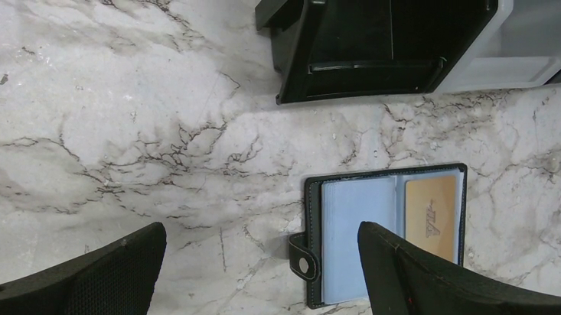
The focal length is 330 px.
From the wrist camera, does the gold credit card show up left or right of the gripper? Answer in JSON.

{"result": "right"}

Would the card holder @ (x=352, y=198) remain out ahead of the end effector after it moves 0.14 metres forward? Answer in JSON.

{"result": false}

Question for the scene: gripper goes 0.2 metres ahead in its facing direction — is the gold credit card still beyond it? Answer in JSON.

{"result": false}

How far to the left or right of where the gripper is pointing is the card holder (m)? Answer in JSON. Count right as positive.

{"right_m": 0.064}

